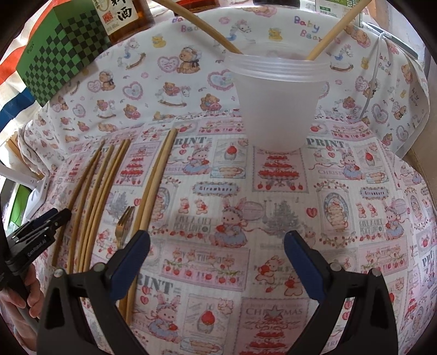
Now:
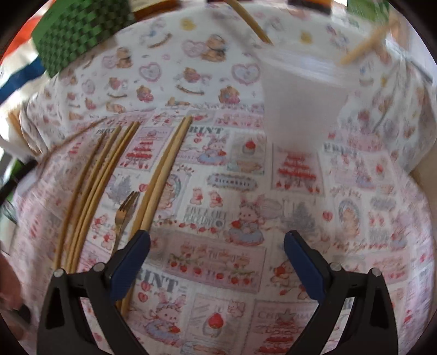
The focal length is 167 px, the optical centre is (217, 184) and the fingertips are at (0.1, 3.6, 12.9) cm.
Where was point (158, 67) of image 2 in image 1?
[139, 86]
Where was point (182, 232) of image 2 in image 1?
[173, 239]
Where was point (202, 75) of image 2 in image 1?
[181, 88]
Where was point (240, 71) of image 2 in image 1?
[216, 79]
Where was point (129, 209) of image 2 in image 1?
[126, 222]
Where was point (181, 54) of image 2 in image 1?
[158, 70]
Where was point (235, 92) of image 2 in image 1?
[215, 99]
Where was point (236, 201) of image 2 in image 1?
[220, 206]
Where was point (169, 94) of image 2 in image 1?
[154, 109]
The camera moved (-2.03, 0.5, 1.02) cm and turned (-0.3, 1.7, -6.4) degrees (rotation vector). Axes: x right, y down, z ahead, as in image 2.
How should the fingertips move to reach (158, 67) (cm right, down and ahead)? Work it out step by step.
In image 1: (139, 86)
Lens distortion: too large to triangulate
Estimated depth ≈ 17.4 cm
Right of the camera ≈ -7.9 cm
Down from the camera ≈ -15.6 cm
From the fingertips = (right, down, depth) - fingertips = (-7.9, -15.6, 17.4) - (0.1, 3.6, 12.9) = (-8.0, -19.2, 4.5) cm
Would the fingertips close on that exact spot? no
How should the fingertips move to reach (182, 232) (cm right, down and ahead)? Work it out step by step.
In image 1: (173, 239)
Lens distortion: too large to triangulate
Estimated depth ≈ 12.7 cm
Right of the camera ≈ -2.7 cm
Down from the camera ≈ 3.8 cm
From the fingertips = (right, down, depth) - fingertips = (-2.7, 3.8, 12.7) - (0.1, 3.6, 12.9) = (-2.8, 0.2, -0.2) cm
Would the fingertips close on that exact spot? maybe
